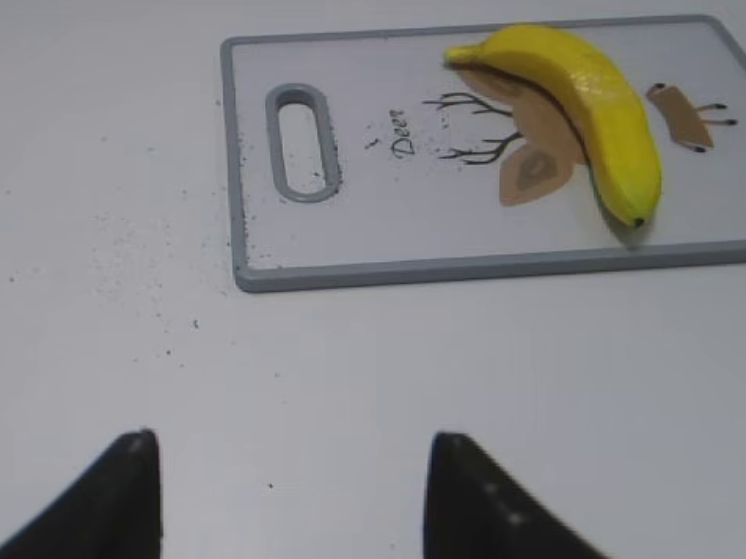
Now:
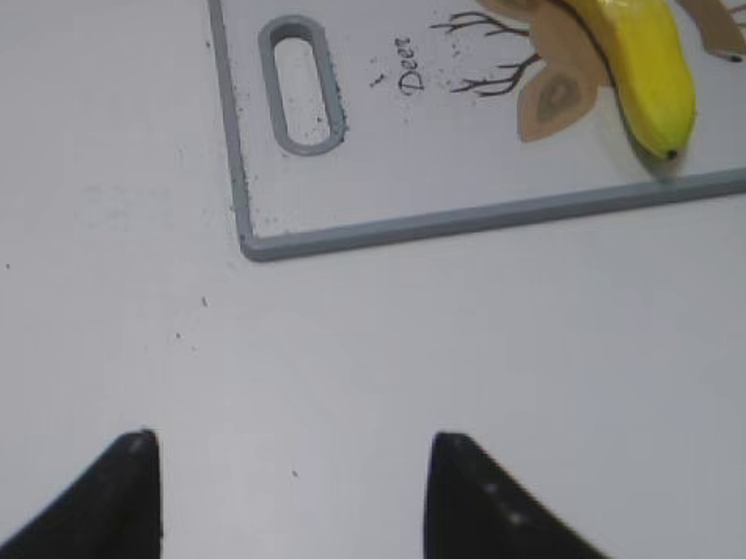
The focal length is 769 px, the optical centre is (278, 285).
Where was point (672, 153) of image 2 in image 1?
[640, 220]
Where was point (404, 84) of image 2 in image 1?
[396, 148]
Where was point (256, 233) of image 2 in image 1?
[251, 265]
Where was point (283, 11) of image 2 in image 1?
[289, 80]
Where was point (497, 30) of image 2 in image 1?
[483, 110]
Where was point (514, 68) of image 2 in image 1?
[497, 142]
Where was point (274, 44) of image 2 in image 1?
[278, 107]
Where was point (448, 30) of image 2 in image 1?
[439, 106]
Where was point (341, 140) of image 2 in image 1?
[336, 191]
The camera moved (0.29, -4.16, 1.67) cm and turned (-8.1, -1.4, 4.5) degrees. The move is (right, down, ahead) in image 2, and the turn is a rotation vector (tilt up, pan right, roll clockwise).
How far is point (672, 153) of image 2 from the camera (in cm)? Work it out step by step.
In image 1: (640, 220)
Lens distortion: small
With the camera's turn undone = (640, 220) rotated by (8.1, 1.4, -4.5) degrees = (662, 77)
Disparity in y = 77 - 153 = -76 px
Pixels from centre = 77 - 285 = -208 px
Depth = (focal length * move down - pixels from centre * move ahead) / disparity = (769 * (-4.16) - (-208) * 1.67) / (-76) = (-3199.04 - (-347.36)) / (-76) = -2851.68 / (-76) = 37.5 cm
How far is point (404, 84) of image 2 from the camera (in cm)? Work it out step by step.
In image 1: (396, 148)
Lens distortion: small
With the camera's turn undone = (396, 148) rotated by (8.1, 1.4, -4.5) degrees = (404, 21)
Disparity in y = 21 - 84 = -63 px
Pixels from centre = 21 - 285 = -264 px
Depth = (focal length * move down - pixels from centre * move ahead) / disparity = (769 * (-4.16) - (-264) * 1.67) / (-63) = (-3199.04 - (-440.88)) / (-63) = -2758.16 / (-63) = 43.8 cm
